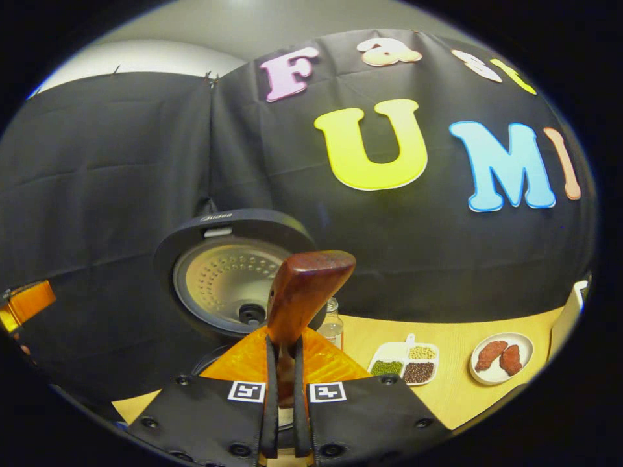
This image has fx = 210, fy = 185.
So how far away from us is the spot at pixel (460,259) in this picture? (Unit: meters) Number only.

0.537

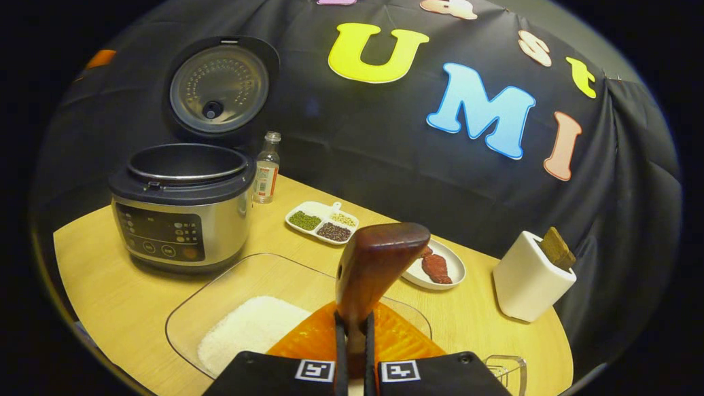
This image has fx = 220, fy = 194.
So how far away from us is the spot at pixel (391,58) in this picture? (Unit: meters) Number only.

0.614

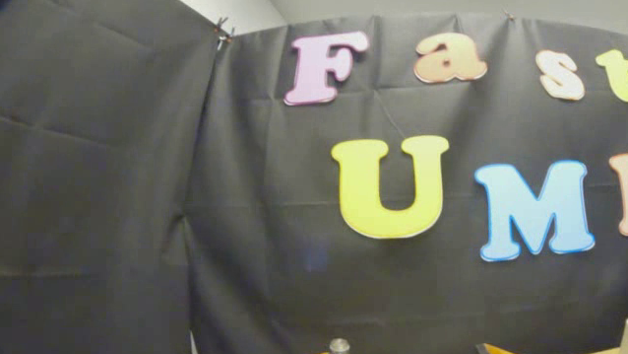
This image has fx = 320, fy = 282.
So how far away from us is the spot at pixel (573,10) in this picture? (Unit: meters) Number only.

1.737

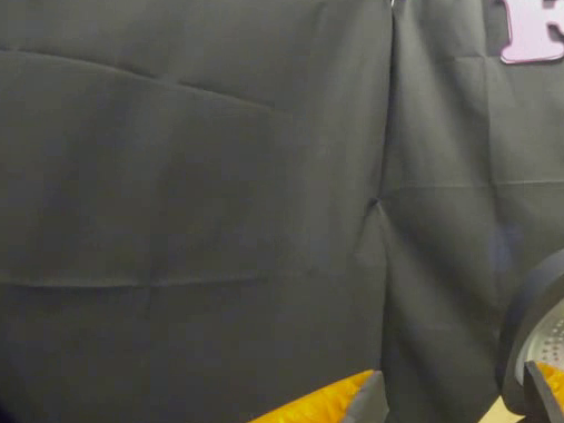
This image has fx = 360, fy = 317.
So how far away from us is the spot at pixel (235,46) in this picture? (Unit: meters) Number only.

0.715

